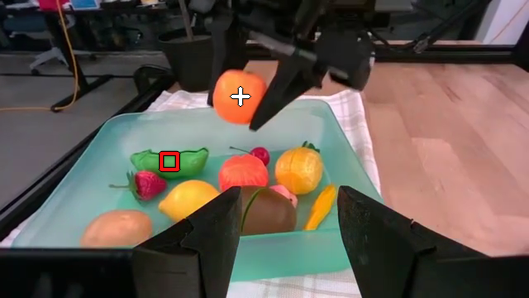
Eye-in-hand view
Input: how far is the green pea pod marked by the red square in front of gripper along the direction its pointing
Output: 18.1 centimetres
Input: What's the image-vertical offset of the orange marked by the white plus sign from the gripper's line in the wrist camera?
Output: 2.0 centimetres up
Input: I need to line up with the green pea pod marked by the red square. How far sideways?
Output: 12.0 centimetres left
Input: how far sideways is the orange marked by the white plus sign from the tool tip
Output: 3.5 centimetres left
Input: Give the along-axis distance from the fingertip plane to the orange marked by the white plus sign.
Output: 14.8 centimetres
